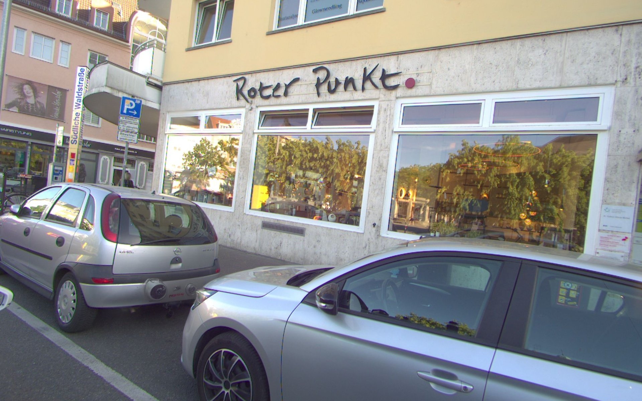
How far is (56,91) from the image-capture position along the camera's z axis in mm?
22127

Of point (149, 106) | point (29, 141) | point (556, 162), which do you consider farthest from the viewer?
point (29, 141)

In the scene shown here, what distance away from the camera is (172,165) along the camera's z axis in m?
10.4

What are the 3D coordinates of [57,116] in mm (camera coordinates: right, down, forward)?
(-17859, -6024, 22190)

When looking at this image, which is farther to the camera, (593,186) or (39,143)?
(39,143)

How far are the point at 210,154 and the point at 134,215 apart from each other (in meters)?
8.52

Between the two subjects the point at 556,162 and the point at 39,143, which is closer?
the point at 556,162

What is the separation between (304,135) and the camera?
749cm

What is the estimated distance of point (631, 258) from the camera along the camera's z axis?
457cm

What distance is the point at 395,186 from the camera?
651 cm

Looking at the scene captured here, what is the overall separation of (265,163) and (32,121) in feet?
72.3

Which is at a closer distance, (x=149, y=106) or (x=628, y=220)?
(x=628, y=220)

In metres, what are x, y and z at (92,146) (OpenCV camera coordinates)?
(-16.35, -4.33, 23.45)

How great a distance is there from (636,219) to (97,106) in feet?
45.2

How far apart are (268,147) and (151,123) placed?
6.65m

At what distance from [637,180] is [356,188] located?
23112mm

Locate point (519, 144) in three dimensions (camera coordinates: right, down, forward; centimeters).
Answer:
(366, -117, 612)

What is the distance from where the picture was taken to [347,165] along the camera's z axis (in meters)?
12.6

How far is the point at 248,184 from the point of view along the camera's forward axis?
8173 mm

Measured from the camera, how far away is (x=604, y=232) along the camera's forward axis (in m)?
4.74

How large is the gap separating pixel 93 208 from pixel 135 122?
4.99m

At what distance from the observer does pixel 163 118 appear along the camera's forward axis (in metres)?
10.1

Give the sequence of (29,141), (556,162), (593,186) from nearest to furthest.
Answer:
(593,186), (556,162), (29,141)
